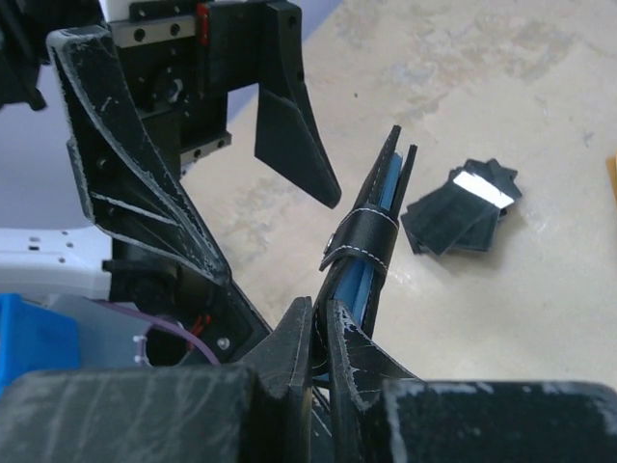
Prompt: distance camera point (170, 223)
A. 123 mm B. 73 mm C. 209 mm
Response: C. 209 mm

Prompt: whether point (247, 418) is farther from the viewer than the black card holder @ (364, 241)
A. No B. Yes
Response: A. No

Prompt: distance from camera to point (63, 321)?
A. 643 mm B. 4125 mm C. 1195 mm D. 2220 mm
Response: A. 643 mm

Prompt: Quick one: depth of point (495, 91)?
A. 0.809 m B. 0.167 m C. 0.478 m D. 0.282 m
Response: C. 0.478 m

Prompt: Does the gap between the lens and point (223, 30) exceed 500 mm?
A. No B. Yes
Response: A. No

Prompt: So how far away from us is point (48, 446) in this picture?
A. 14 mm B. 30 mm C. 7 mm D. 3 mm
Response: B. 30 mm

